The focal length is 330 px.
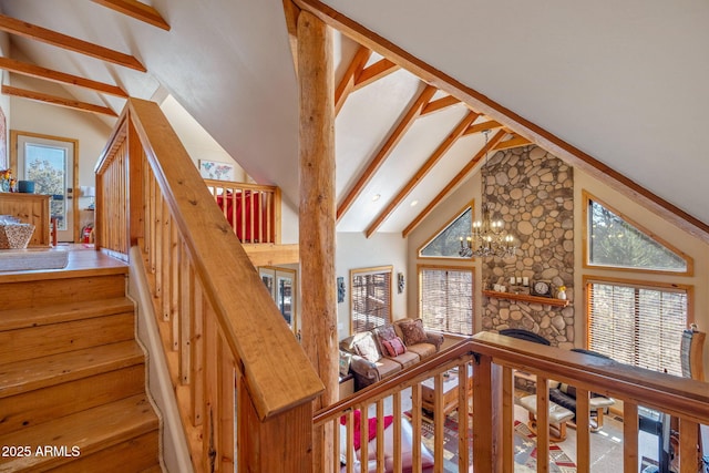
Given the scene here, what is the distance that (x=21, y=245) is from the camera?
2510mm

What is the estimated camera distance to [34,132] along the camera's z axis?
19.0 ft

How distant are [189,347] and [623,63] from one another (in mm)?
2087

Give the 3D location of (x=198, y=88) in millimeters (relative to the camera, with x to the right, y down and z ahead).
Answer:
(-1917, -1828, 4090)

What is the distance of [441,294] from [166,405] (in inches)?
308

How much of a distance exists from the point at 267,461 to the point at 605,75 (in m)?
2.06

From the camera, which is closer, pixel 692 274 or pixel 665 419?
pixel 665 419

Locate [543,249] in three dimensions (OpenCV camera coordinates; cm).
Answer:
(396, 28, 696)

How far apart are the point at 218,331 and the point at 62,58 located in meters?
6.95

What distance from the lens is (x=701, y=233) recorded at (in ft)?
8.00

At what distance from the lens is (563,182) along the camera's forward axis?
6637 mm

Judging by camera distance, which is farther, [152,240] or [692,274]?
[692,274]

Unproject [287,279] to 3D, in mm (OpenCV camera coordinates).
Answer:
(-1392, 897, 6898)

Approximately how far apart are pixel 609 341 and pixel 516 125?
18.8 feet

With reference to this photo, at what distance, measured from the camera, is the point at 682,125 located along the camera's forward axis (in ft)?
5.14

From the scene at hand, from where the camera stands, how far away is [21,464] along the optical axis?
1.00 m

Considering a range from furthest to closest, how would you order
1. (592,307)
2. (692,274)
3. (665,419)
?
1. (592,307)
2. (692,274)
3. (665,419)

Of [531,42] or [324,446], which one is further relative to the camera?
[324,446]

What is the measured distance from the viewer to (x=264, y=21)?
2.81 meters

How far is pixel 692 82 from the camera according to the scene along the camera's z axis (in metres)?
1.35

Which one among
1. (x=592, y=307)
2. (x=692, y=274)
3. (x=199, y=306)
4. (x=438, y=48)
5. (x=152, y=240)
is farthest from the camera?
(x=592, y=307)

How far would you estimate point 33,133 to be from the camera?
5.78m

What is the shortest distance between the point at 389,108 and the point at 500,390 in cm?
399
